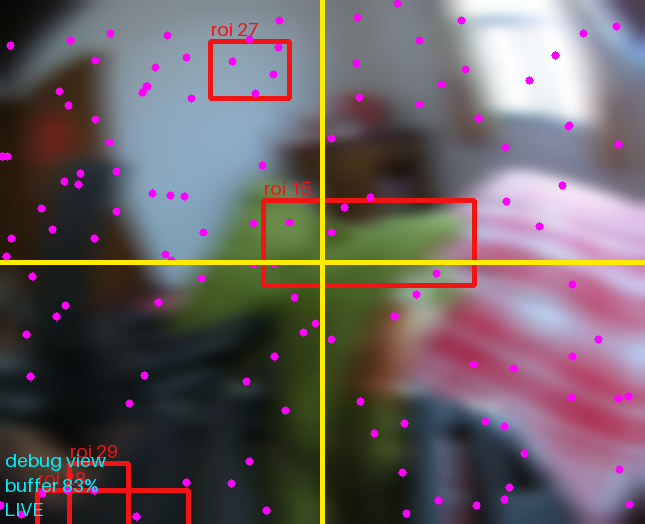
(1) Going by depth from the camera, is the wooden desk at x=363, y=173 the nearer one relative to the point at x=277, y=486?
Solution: No
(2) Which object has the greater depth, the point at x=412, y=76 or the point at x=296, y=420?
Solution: point at x=412, y=76
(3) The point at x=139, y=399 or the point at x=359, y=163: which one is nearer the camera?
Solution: point at x=139, y=399
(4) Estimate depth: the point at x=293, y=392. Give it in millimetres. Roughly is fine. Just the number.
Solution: 74
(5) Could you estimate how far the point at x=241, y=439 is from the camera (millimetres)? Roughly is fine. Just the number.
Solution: 58
